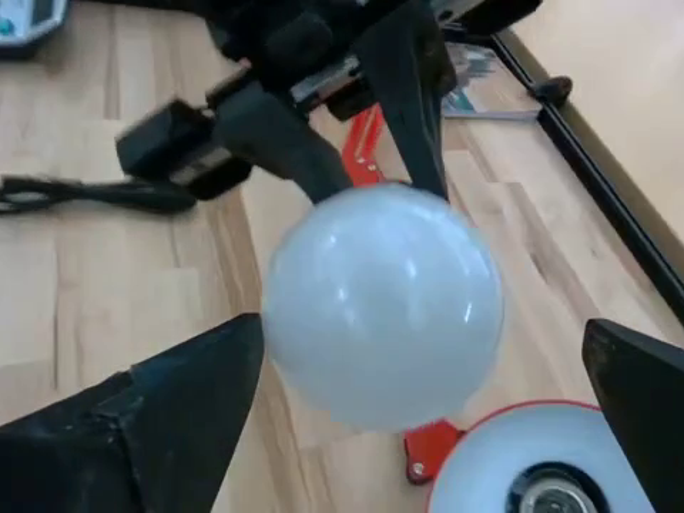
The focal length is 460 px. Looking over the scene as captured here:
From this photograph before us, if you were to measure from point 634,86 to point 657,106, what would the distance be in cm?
5.6

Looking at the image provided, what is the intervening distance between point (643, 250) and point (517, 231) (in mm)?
153

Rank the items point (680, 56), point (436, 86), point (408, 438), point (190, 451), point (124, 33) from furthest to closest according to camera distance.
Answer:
point (680, 56)
point (124, 33)
point (408, 438)
point (436, 86)
point (190, 451)

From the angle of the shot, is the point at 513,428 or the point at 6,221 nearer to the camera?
the point at 513,428

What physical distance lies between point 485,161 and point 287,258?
1.506ft

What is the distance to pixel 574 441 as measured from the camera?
0.789 feet

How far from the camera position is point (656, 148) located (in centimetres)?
64.2

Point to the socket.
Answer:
[546,493]

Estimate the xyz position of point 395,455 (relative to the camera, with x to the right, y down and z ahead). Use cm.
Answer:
(3.7, 13.4, 30.7)

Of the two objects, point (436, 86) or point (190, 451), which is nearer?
point (190, 451)

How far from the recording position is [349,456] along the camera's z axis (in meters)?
0.30

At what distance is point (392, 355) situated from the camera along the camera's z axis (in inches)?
4.57

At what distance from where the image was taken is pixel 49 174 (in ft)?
1.26

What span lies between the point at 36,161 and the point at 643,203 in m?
0.64

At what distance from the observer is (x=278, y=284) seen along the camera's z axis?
0.409 feet

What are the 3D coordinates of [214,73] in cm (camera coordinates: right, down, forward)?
(-13.4, -19.5, 50.8)

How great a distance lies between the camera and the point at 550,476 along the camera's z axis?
0.830 feet

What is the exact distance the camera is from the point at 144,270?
35.1 cm
